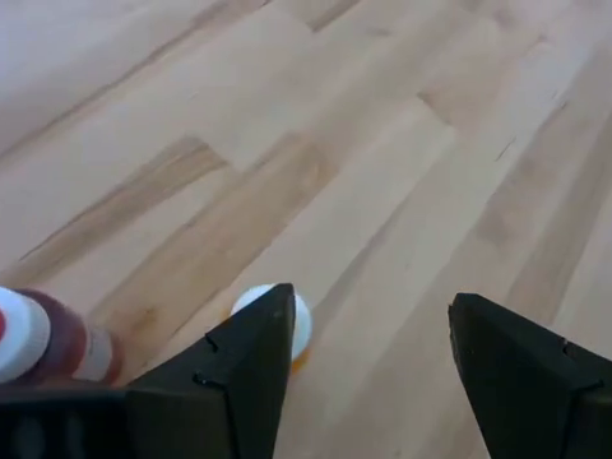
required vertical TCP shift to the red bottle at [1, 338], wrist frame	1.0 centimetres down
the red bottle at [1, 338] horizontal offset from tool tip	10.2 centimetres left
